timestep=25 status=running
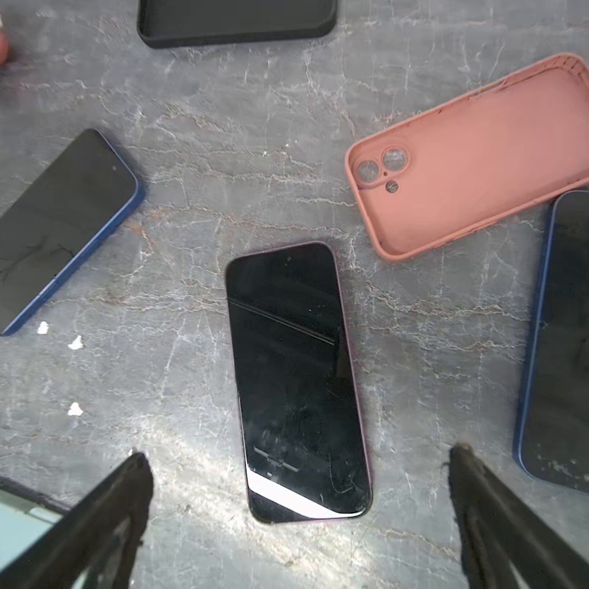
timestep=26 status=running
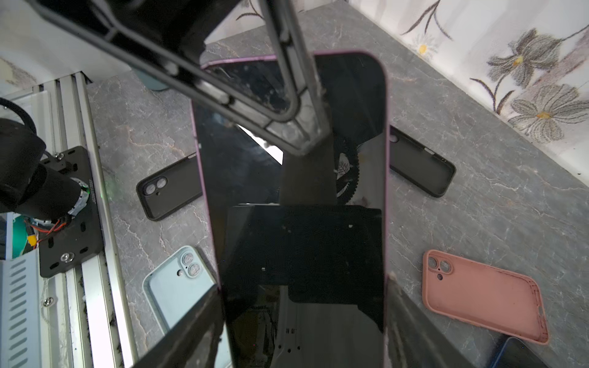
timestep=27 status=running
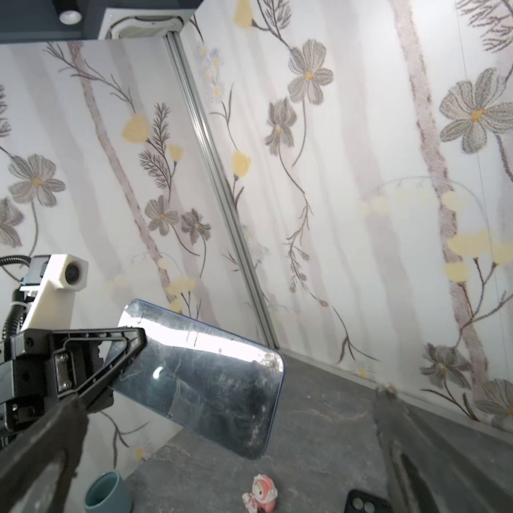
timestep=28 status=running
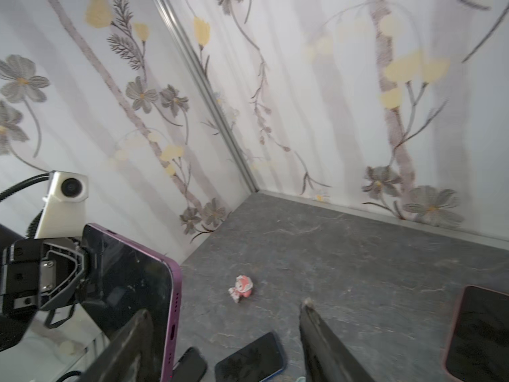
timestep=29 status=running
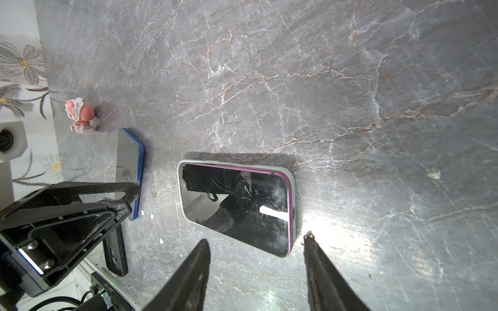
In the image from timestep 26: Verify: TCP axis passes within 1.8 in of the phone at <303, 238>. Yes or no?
yes
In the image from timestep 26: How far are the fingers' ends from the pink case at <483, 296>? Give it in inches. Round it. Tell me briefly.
13 in.
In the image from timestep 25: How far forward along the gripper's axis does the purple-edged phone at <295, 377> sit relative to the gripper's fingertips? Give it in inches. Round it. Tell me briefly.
That'd be 4 in.
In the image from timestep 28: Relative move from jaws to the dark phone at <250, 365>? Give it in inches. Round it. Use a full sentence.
It's 2 in to the right, 16 in down and 8 in forward.
